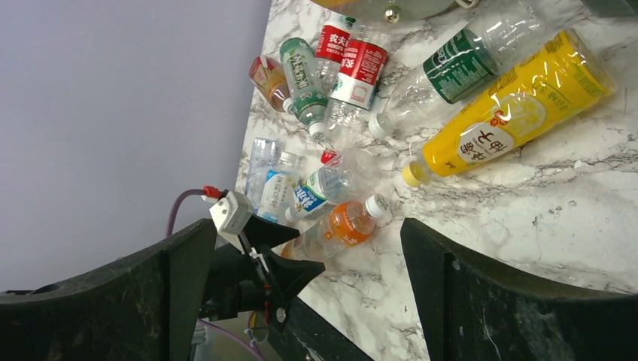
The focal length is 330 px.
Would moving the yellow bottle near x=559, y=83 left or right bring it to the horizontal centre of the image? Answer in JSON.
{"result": "left"}
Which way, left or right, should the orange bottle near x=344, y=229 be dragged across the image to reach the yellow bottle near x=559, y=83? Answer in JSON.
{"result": "right"}
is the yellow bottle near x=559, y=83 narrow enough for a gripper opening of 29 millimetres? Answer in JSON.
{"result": false}
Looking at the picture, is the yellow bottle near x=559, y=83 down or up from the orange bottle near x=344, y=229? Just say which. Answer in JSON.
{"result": "up"}
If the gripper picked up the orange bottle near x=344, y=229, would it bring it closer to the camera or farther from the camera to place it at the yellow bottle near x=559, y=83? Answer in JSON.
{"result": "closer"}
